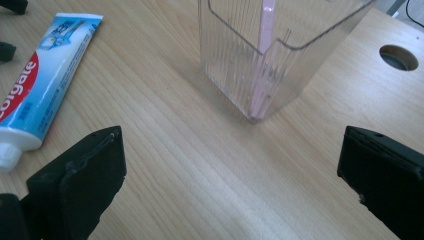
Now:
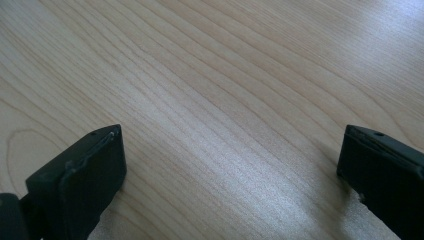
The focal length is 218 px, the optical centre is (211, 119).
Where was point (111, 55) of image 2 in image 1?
[136, 185]
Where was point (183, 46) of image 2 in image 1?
[185, 183]
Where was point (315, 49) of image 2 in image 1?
[273, 195]
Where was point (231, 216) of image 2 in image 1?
out of view
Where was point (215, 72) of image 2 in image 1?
[204, 208]
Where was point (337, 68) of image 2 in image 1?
[285, 213]
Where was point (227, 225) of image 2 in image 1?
out of view
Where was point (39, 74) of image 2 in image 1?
hidden
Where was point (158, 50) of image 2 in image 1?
[168, 184]
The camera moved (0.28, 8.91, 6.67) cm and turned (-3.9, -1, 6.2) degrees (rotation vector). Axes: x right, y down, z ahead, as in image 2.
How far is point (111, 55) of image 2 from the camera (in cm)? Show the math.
Same point in image 1: (136, 185)
Lens distortion: small
Without the rotation = (136, 185) rotated by (3.9, 1, -6.2) degrees = (148, 176)
Shift in y = 176 - 55 = 121 px
Pixels from centre = 176 - 119 = 57 px
Depth = (focal length × move down - pixels from centre × move ahead) / shift = (218 × 8.91 - 57 × 6.67) / 121 = (1942.38 - 380.19) / 121 = 1562.19 / 121 = 12.9 cm
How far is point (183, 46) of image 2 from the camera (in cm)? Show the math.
Same point in image 1: (185, 183)
Lens distortion: small
Without the rotation = (185, 183) rotated by (3.9, 1, -6.2) degrees = (195, 169)
Shift in y = 169 - 46 = 123 px
Pixels from centre = 169 - 119 = 50 px
Depth = (focal length × move down - pixels from centre × move ahead) / shift = (218 × 8.91 - 50 × 6.67) / 123 = (1942.38 - 333.5) / 123 = 1608.88 / 123 = 13.1 cm
